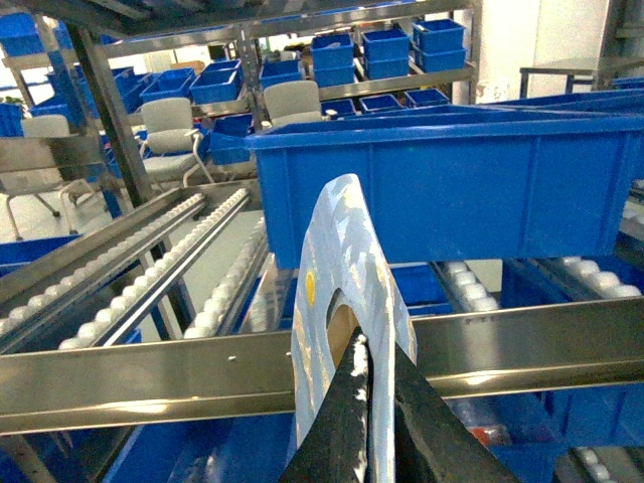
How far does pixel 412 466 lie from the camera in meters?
0.069

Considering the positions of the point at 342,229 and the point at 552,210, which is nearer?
the point at 342,229

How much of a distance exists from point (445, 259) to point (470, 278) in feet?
0.151

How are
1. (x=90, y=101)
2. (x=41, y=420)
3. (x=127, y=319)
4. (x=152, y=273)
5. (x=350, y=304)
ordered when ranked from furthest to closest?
(x=90, y=101), (x=152, y=273), (x=127, y=319), (x=41, y=420), (x=350, y=304)

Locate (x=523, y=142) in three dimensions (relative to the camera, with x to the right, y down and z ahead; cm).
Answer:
(22.9, -12.6, 47.5)

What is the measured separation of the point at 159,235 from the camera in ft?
3.240

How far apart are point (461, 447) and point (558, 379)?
422mm

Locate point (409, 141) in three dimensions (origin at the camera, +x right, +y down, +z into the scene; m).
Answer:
(0.093, -0.127, 0.477)

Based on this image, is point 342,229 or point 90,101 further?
point 90,101

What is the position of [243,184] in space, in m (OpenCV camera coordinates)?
(-0.288, -0.215, 1.347)

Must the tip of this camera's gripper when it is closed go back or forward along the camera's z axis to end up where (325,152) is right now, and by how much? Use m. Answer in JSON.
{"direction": "forward", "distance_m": 0.384}

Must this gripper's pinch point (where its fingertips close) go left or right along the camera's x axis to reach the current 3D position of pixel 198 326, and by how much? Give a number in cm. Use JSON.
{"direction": "left", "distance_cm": 17.0}

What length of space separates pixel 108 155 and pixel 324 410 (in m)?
1.245

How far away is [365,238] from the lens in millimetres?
106

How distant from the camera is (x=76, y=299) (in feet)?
2.281

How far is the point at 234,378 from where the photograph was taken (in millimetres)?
429

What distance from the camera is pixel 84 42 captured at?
3.194ft

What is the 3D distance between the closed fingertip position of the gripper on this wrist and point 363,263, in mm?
19

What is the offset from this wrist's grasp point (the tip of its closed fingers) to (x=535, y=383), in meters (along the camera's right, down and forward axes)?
(0.203, 0.116, 0.311)

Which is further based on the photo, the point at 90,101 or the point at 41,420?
the point at 90,101

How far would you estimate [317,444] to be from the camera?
0.064 metres

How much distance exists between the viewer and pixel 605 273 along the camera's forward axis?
47.3 cm

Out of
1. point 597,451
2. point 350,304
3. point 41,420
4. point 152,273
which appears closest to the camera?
point 350,304

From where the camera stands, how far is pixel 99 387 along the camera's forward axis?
17.47 inches

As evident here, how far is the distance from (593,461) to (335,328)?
1.015 m

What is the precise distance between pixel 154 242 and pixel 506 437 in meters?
0.884

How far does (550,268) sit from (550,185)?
0.378 ft
